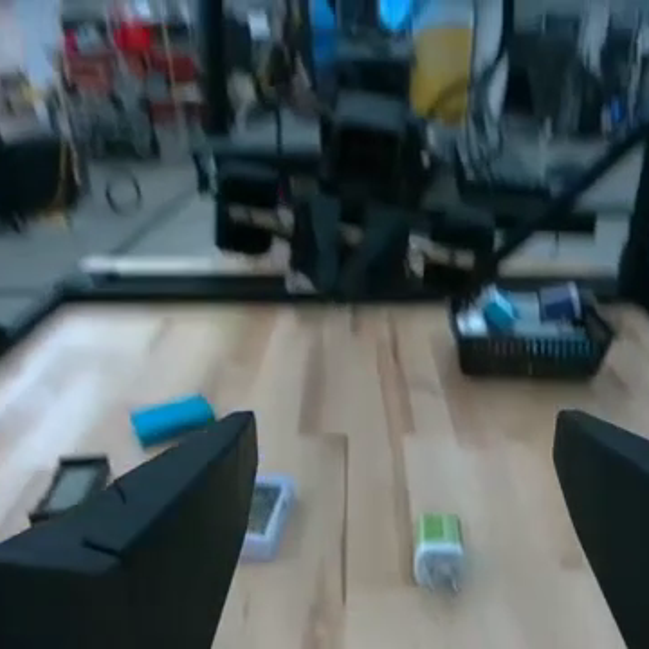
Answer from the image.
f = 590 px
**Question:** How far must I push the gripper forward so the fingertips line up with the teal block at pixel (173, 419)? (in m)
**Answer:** 0.323 m

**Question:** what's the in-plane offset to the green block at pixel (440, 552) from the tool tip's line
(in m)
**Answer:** Right 0.037 m, then down 0.174 m

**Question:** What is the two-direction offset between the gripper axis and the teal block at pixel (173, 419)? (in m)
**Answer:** Left 0.159 m, then down 0.174 m

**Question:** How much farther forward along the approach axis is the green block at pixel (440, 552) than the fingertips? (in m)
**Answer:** 0.170 m

